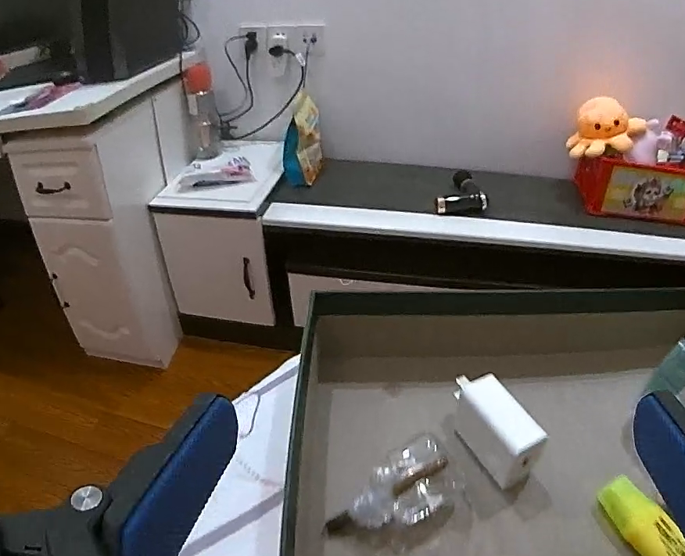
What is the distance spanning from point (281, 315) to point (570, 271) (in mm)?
735

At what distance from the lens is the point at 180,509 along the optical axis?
0.08 metres

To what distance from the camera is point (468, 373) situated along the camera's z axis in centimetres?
29.7

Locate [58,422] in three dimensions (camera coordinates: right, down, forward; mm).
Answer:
(-777, 384, 1091)

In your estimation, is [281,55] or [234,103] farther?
[234,103]

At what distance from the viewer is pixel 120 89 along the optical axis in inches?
36.10

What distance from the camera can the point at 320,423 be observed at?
27.1 centimetres

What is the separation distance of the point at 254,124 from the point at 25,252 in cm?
122.1

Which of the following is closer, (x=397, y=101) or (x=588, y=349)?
(x=588, y=349)

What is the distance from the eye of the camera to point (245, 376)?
1.25m

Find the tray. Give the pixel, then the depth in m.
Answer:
(296,446), 0.213 m

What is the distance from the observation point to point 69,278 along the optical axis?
110.3cm

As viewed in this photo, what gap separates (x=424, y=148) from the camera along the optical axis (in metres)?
1.29

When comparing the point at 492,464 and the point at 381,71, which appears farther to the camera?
the point at 381,71

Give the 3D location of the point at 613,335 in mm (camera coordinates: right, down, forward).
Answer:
(184, 41, 292)

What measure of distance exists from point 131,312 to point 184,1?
2.815 feet

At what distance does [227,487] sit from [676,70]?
55.30 inches

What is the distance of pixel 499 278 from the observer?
1067 mm
